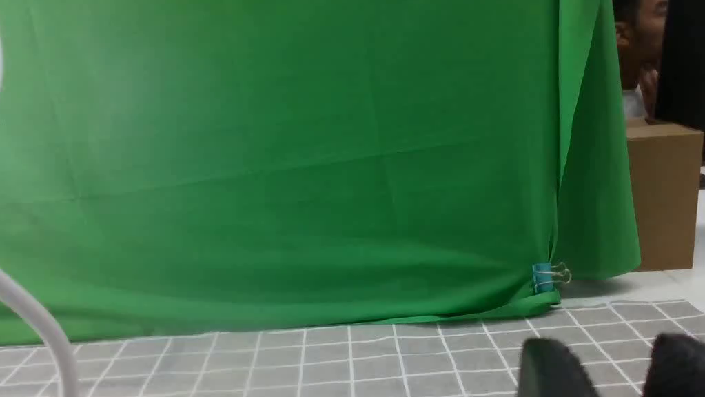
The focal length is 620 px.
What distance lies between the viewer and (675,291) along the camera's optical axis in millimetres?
695

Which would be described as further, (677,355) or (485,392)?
(485,392)

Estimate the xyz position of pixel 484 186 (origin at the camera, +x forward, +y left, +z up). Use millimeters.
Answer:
(614, -131, 12)

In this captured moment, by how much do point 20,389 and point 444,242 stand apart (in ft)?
1.358

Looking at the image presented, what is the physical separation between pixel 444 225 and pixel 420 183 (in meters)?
0.051

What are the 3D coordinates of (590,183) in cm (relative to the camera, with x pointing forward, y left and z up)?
(63.5, -24.2, 1.5)

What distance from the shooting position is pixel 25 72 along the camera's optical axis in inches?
23.07

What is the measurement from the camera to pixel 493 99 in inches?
23.04

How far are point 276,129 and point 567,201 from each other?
0.307 meters

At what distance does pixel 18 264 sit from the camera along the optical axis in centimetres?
65.2

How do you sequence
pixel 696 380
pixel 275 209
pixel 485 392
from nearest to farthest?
1. pixel 696 380
2. pixel 485 392
3. pixel 275 209

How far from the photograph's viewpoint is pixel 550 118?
1.945 feet

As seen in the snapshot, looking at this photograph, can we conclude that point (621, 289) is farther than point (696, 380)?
Yes

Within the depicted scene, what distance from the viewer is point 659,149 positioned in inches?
27.45

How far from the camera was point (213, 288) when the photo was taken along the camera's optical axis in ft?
2.150

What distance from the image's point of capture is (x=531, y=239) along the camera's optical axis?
2.073ft

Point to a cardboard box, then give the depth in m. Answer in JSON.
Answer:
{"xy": [663, 194], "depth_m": 0.712}

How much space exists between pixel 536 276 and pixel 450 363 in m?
0.145

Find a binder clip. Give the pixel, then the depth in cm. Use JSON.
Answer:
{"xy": [547, 276], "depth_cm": 64.4}
